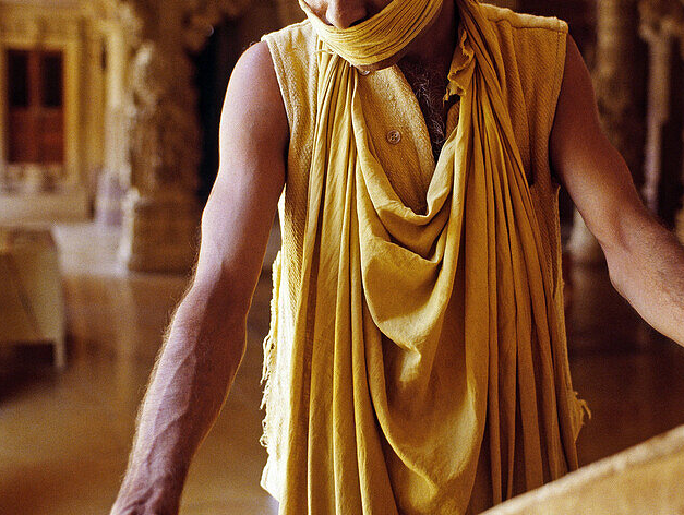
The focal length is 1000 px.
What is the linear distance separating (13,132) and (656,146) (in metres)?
9.56

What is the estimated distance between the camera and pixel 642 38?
503 inches

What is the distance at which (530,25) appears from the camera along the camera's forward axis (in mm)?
1580

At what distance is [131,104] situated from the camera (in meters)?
10.5

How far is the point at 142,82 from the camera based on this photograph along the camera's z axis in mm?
10143

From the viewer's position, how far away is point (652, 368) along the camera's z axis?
264 inches

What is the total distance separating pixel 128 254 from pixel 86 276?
0.55 metres

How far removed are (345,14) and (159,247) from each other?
938 cm

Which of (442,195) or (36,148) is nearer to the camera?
(442,195)

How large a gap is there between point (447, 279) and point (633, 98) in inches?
417

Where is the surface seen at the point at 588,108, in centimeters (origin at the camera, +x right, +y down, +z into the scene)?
(39, -24, 156)

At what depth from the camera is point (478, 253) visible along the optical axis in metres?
1.45

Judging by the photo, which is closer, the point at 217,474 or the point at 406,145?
the point at 406,145

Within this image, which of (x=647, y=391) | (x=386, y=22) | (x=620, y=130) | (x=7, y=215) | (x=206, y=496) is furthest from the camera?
(x=7, y=215)

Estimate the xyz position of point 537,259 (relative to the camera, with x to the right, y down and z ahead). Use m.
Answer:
(0.30, 0.00, 1.51)

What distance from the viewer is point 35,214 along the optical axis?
15500 mm

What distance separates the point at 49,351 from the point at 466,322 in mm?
6314

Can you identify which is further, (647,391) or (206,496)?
(647,391)

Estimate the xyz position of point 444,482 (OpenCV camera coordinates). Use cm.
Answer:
(15, 32, 143)

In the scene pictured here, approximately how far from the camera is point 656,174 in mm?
12737

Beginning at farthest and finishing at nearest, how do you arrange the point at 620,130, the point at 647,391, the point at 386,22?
the point at 620,130
the point at 647,391
the point at 386,22

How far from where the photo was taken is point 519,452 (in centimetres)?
151

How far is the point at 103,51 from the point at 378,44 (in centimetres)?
1489
